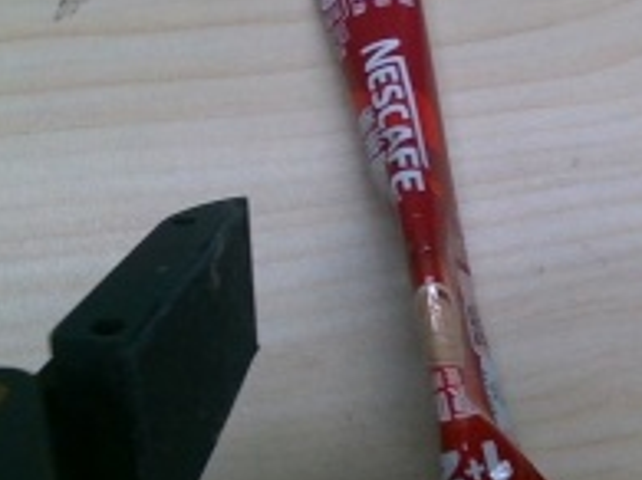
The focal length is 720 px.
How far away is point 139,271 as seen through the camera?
0.270ft

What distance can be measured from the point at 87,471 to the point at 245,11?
0.402 feet

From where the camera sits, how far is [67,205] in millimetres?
150

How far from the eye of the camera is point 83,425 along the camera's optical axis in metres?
0.07

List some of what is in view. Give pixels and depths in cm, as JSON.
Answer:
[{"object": "red coffee sachet", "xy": [426, 248], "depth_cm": 12.2}]

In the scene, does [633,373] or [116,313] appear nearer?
[116,313]

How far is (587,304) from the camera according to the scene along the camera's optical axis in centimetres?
13.6

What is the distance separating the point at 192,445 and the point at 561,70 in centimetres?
12.1

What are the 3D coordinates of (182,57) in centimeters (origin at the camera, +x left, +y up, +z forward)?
(3.0, 4.1, 16.4)

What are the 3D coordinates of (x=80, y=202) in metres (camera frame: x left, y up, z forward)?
(0.047, 0.008, 0.150)

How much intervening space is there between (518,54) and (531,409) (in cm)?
8.2

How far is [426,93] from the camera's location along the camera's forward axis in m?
0.14

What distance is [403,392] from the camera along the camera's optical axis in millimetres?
131

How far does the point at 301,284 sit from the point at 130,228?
3.6 centimetres

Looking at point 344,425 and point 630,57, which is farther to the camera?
point 630,57

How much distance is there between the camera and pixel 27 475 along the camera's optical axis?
61mm

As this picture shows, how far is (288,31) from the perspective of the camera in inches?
6.54

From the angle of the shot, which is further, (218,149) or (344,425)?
(218,149)
